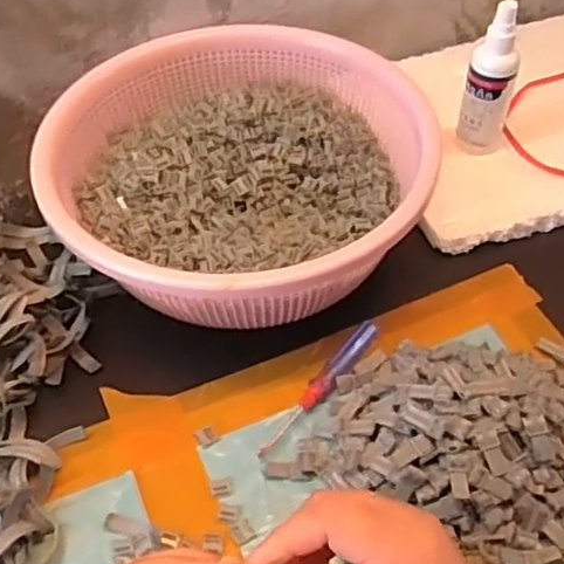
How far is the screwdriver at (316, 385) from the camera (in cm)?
46.6
